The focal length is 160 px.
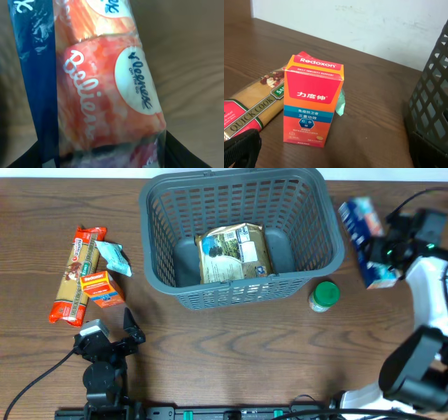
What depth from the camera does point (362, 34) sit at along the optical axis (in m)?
0.585

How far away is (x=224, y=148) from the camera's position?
0.067 m

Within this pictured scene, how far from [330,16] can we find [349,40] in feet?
0.381

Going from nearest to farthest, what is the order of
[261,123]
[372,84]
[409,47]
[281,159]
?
1. [281,159]
2. [261,123]
3. [372,84]
4. [409,47]

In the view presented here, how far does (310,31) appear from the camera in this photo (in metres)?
0.640

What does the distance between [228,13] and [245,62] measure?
29.2 cm

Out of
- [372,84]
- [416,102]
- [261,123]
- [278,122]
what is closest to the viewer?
[261,123]

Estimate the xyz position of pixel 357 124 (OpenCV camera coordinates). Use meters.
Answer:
(0.043, 0.082, 0.319)

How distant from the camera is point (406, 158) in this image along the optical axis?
0.914ft

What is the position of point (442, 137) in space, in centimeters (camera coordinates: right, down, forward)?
(14.3, 7.1, 20.6)

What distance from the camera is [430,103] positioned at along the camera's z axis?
0.847 ft

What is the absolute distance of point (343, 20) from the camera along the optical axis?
578 mm

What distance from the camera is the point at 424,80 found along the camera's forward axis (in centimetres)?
28.8

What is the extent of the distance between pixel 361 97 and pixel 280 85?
19.6 cm

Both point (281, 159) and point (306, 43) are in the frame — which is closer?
point (281, 159)

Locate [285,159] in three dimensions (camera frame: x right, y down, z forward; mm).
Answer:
(-78, 115, 235)

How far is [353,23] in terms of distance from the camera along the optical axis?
57.3 centimetres

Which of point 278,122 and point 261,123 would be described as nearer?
point 261,123

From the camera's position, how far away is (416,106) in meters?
0.302

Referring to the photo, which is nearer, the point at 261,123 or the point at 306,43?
the point at 261,123

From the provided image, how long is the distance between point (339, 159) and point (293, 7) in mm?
580

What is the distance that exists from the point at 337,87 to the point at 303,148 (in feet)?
0.448

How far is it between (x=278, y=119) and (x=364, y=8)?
46.0cm
